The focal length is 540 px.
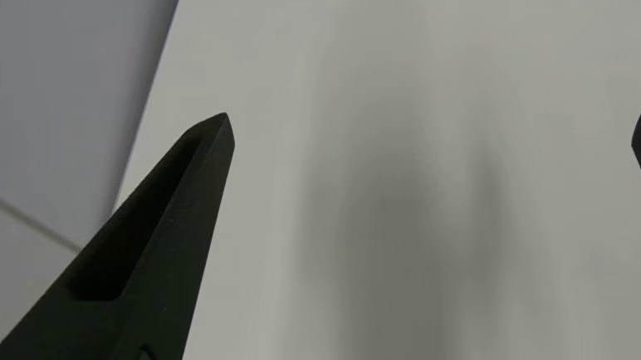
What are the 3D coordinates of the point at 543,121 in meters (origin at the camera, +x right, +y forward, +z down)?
(0.157, 0.359, -0.041)

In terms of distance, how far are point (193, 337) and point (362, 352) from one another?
4.39 inches

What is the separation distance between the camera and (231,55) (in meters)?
0.489

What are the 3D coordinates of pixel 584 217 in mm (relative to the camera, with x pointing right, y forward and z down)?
(165, 316, 24)

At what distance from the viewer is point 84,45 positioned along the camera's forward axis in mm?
432

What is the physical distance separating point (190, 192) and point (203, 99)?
1.262 feet

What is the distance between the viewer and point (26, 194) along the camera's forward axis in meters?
0.361

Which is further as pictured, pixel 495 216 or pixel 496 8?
pixel 496 8

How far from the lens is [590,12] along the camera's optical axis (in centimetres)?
39.6

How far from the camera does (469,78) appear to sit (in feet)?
1.306

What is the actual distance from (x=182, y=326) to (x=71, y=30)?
387mm

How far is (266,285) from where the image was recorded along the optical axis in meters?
0.360

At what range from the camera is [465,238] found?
13.14 inches

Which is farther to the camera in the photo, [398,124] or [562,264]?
[398,124]

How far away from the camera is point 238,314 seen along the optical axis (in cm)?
35.6

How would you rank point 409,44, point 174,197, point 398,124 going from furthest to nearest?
point 409,44, point 398,124, point 174,197

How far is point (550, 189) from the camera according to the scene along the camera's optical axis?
13.06 inches

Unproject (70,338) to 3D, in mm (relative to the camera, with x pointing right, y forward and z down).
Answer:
(-31, 74, 20)

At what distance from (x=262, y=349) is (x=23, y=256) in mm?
156

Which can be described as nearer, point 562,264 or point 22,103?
point 562,264

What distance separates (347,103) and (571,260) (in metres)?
0.205

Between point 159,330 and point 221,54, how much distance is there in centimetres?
43.5

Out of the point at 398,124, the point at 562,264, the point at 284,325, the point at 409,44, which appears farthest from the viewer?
the point at 409,44
